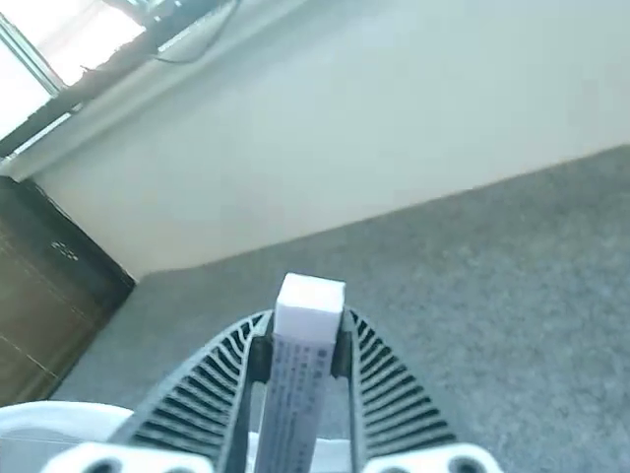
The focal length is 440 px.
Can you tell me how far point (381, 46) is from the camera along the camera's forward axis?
40.2 centimetres

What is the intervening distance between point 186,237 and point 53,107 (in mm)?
241

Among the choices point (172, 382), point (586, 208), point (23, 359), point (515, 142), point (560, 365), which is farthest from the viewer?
point (23, 359)

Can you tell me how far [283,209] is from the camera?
56.7cm

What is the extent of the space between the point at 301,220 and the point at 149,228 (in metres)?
0.25

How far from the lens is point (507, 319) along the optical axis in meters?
0.33

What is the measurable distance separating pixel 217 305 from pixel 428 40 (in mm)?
390

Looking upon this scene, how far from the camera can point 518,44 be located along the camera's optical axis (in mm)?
373

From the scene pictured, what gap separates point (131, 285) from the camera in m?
0.79

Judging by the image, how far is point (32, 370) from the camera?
2.190 feet

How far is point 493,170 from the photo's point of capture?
454 mm

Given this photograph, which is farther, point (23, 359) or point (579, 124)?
point (23, 359)

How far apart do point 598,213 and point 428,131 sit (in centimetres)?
17.0

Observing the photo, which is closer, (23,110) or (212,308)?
(212,308)

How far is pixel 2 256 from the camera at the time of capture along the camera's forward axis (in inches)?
26.24

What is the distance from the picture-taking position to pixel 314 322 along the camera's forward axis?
0.366 feet

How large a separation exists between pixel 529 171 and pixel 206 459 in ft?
1.43

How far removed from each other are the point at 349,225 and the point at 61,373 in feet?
1.72

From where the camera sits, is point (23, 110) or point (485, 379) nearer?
point (485, 379)

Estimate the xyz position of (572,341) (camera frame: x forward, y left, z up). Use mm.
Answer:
(289, -160, -68)

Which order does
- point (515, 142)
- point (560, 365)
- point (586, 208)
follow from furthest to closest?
point (515, 142)
point (586, 208)
point (560, 365)

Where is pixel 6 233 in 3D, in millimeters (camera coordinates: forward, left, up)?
(672, 483, 6)

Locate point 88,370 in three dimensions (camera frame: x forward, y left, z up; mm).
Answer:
(628, 335, -187)
